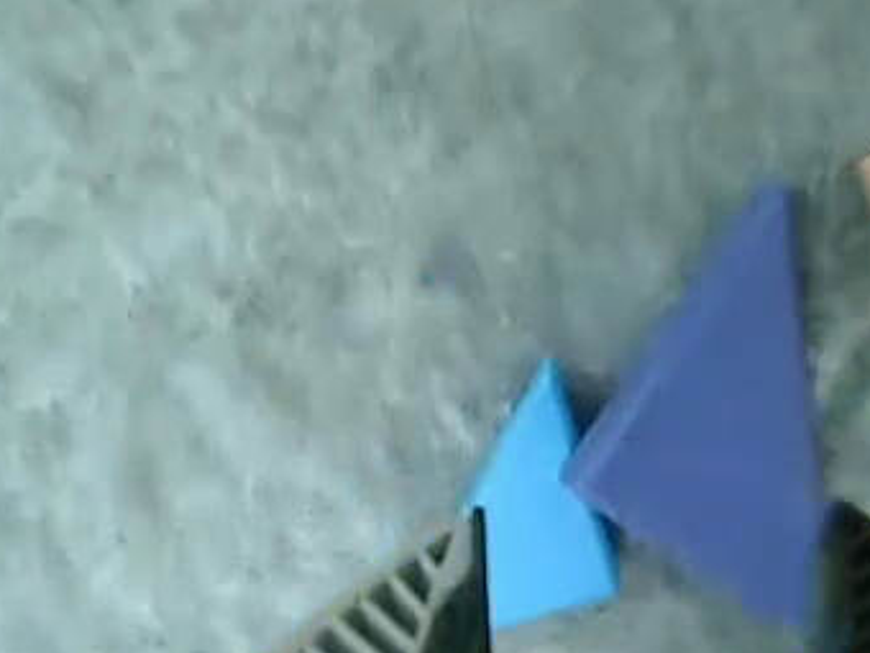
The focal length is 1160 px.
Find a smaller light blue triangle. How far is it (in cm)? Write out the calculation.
Position in the image: (546, 515)
Edges: (522, 398), (560, 609)
Apparent size = √((560 - 522)² + (609 - 398)²) = 214 px
Physical size ≈ 2.9 cm
Depth = focal length × physical size / apparent size = 1160 × 2.9 / 214 = 15.7 cm
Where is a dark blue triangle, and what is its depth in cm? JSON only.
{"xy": [710, 428], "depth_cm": 14.7}
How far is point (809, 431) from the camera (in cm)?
15.1
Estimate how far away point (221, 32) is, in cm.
15.1
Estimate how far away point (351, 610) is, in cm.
10.5
